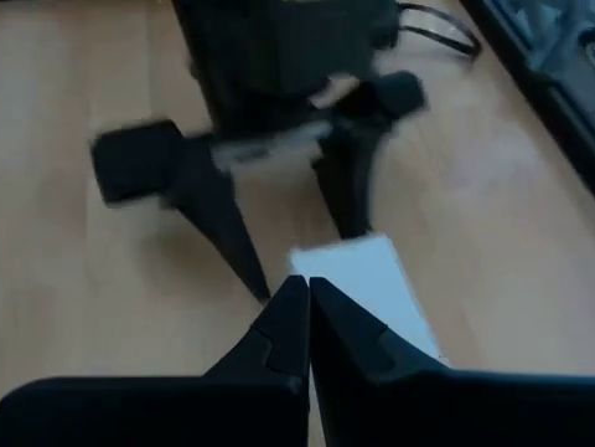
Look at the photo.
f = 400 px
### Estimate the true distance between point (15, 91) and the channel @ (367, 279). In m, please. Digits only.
0.289

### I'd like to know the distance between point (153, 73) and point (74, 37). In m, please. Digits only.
0.080

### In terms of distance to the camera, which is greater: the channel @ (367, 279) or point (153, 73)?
point (153, 73)

